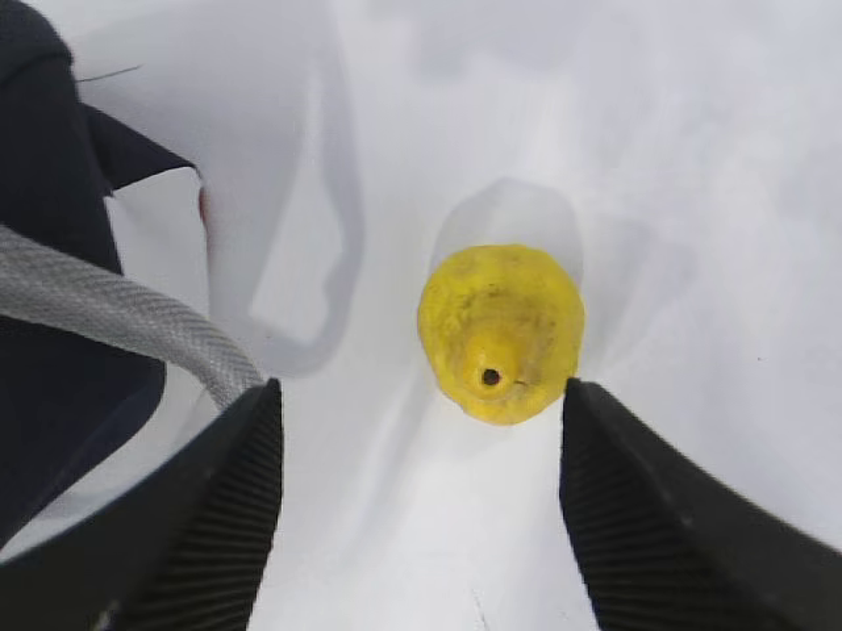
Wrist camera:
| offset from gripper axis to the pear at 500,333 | 3.0 cm right; 3.0 cm down |
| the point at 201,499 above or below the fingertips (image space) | below |
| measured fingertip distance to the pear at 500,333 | 10.2 cm |
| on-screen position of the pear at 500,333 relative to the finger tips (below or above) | above |
